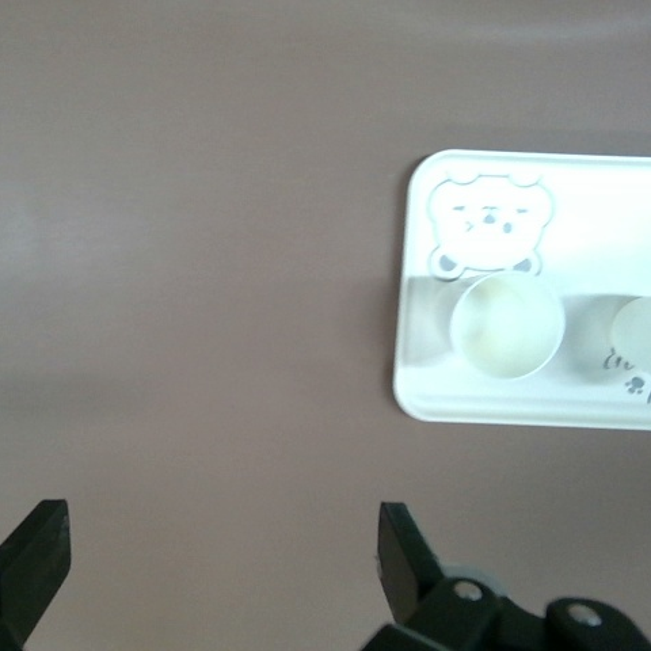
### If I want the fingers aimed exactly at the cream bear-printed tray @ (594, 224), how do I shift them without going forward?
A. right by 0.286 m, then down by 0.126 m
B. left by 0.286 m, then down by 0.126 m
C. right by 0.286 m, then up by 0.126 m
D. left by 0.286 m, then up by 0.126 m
C.

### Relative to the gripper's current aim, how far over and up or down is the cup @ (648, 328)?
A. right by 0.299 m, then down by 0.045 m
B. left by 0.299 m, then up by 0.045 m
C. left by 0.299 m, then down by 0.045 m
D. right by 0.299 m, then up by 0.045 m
D.

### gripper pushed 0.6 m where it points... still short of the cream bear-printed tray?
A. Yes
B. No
B.

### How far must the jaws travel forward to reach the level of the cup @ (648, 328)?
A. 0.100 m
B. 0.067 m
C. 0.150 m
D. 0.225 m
D.

